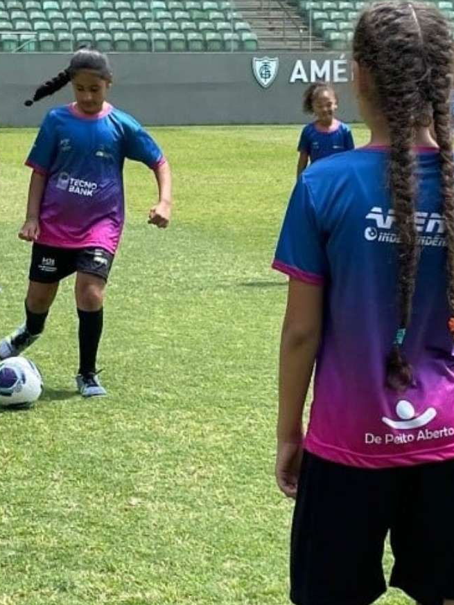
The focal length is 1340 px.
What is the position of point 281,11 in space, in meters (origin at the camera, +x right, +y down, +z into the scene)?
(1.31, -7.09, 32.83)

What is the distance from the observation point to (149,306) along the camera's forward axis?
32.7 feet

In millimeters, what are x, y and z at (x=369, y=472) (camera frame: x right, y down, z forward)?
(303, 361, 2849)

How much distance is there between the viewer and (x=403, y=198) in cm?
276

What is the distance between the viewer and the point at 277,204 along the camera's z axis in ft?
53.7

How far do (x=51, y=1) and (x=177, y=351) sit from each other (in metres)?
24.3

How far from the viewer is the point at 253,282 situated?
1105 centimetres

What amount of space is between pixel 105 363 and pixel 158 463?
2170mm

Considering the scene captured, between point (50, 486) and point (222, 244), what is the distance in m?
7.75

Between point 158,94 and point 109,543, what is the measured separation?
25.9 meters

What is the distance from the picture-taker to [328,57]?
31.1 meters

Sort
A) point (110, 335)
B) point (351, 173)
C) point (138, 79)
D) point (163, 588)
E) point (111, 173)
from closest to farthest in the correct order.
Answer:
point (351, 173) → point (163, 588) → point (111, 173) → point (110, 335) → point (138, 79)

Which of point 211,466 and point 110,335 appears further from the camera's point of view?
point 110,335

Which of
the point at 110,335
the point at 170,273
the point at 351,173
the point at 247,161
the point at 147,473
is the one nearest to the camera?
the point at 351,173

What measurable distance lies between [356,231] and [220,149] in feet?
69.4

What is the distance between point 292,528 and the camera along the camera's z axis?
2951 millimetres

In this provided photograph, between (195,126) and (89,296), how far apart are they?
23.4 metres

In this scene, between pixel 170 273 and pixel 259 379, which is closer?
pixel 259 379

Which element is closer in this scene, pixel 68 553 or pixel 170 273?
pixel 68 553

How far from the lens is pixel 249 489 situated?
5.63 meters

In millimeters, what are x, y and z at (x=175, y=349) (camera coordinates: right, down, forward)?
(-330, 297, 8481)

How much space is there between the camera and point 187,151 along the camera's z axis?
23.5 metres

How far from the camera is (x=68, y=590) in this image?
451 cm
